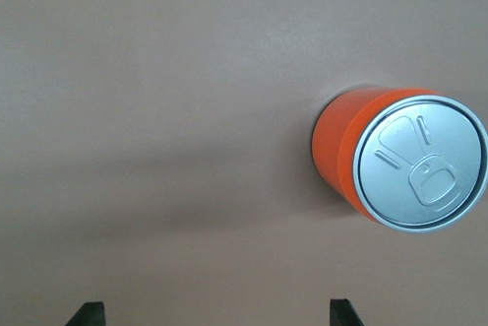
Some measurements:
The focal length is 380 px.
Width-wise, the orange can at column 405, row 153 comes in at 16.3 centimetres.
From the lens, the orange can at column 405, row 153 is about 44.1 centimetres away.
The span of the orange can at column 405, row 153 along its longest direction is 24.5 centimetres.
